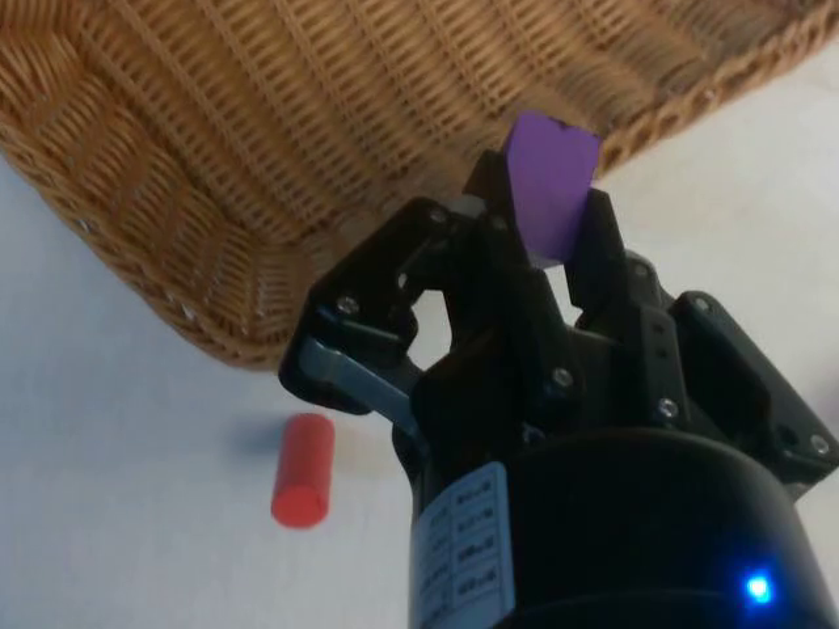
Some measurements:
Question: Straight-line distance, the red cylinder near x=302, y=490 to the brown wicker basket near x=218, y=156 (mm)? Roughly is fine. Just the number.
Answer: 165

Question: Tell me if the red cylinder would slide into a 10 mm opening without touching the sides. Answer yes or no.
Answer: no

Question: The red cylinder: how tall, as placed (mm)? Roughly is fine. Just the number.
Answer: 60

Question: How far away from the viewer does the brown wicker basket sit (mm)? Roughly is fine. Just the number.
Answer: 352

